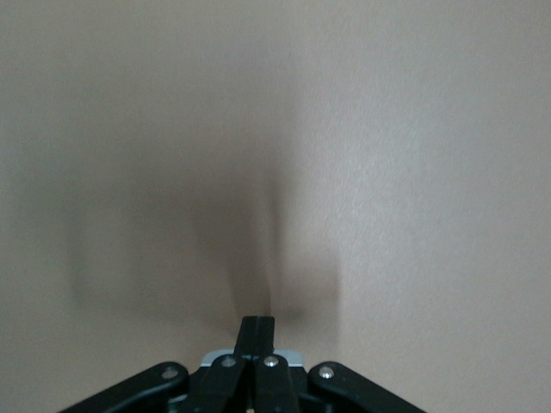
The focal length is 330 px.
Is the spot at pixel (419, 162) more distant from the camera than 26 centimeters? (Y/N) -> N
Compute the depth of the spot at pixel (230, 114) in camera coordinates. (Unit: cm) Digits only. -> 14.7
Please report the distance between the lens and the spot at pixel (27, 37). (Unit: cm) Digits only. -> 14.3
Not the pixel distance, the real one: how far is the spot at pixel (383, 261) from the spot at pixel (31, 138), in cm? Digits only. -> 17.0
